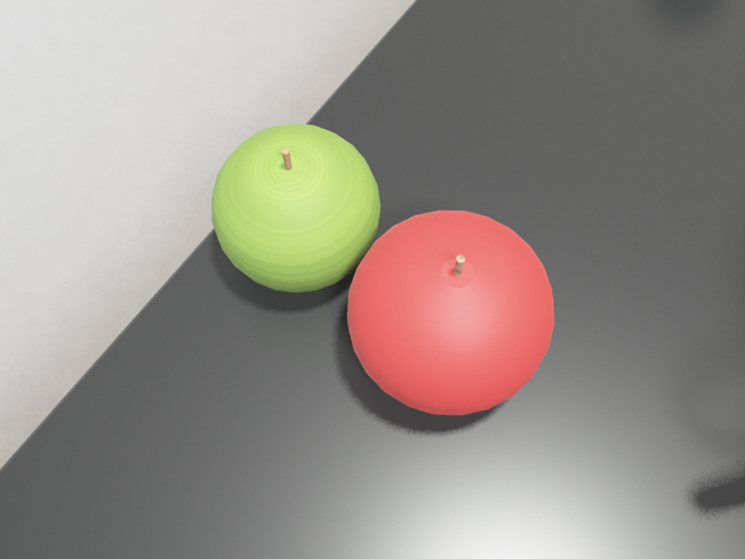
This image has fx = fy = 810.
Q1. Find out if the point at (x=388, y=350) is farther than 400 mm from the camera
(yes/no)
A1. No

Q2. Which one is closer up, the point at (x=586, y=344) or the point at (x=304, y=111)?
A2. The point at (x=586, y=344)

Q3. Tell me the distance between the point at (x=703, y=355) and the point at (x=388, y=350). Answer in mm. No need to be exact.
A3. 130 mm

